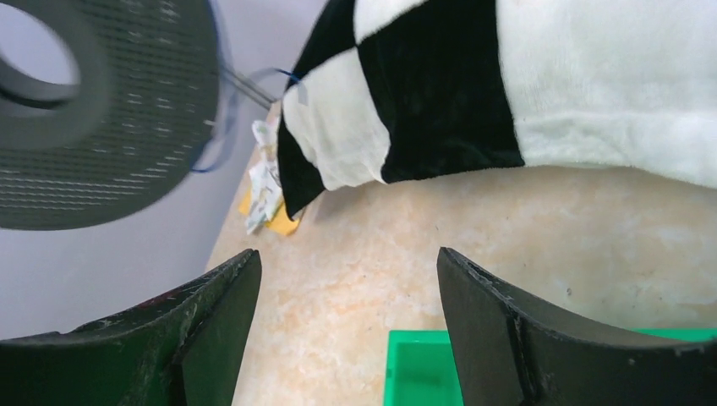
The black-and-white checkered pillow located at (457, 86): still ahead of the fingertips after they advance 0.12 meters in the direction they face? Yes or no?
yes
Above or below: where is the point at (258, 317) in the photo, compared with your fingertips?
below
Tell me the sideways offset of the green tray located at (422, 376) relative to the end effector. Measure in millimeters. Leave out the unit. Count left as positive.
-60
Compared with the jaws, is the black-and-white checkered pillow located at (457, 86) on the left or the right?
right
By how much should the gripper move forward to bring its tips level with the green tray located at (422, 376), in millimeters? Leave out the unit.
11
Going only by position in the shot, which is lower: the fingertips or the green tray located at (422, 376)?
the green tray located at (422, 376)
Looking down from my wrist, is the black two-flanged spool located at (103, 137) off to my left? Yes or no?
yes
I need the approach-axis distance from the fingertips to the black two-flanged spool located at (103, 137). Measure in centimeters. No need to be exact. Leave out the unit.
8
